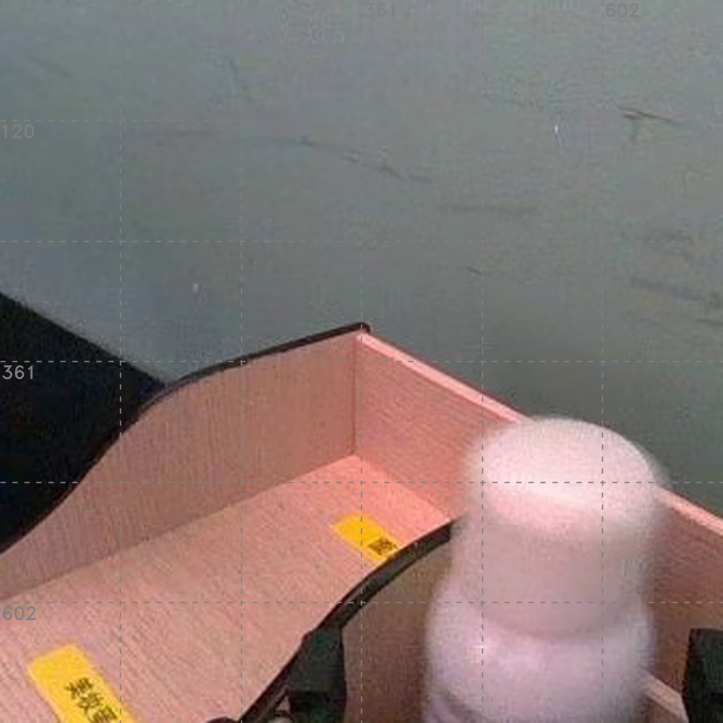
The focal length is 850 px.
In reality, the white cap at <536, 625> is 1.3 inches wide.
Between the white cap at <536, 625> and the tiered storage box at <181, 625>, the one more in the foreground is the white cap.
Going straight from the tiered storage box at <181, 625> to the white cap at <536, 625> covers 6.0 inches.
